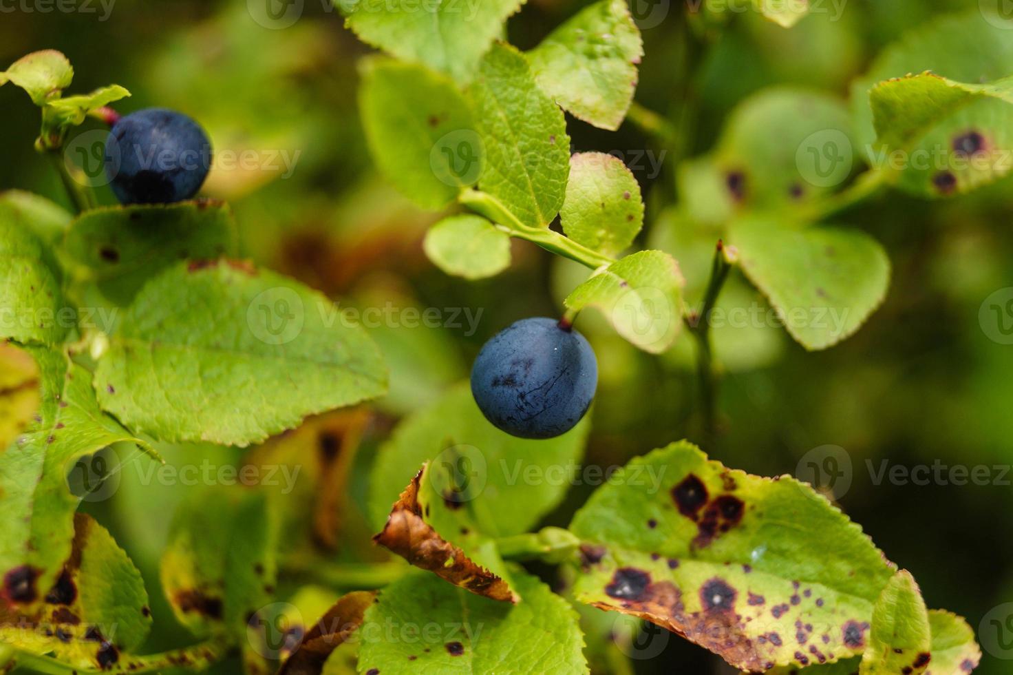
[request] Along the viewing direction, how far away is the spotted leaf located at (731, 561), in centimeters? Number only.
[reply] 8.8
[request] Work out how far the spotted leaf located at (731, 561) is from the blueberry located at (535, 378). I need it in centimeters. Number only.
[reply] 1.9
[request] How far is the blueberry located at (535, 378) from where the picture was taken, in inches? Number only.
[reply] 3.2
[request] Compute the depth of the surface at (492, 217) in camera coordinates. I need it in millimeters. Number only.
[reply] 90
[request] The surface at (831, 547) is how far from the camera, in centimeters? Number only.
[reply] 8.5
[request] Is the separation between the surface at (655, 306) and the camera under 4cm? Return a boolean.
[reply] false
